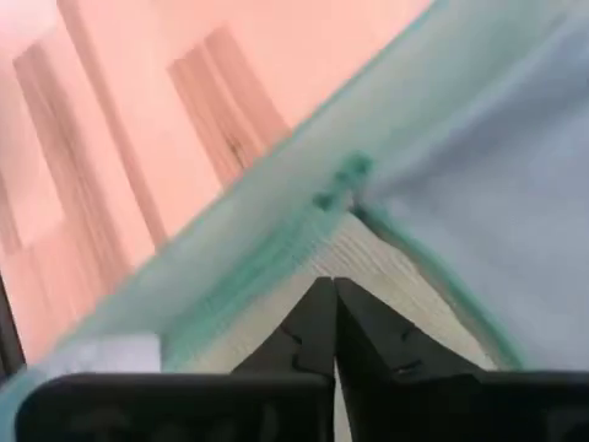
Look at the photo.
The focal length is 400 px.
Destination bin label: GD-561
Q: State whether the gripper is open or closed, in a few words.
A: It looks closed.
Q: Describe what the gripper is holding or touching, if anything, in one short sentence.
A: The gripper isn't visibly holding anything, though its tips may be touching the beige surface in front of them.
Q: Depth estimate for the surface at (x=81, y=322), please. Round it.
A: Roughly 0.20 m
Q: Say whether the light blue towel at (x=562, y=209) sits closer to the lens than the surface at (x=239, y=318) does.
A: Yes
Q: Find the distance between the surface at (x=39, y=165) and the camera. Round it.
A: Roughly 0.22 m
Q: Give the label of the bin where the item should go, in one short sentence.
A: The item should go in the bin labelled GD-561.
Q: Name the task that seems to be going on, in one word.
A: Folding
